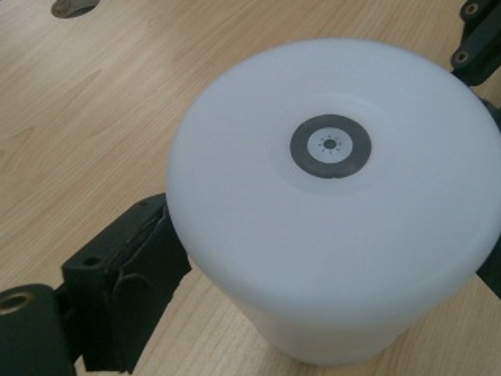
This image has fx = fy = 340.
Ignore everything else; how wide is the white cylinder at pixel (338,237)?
roughly 70mm
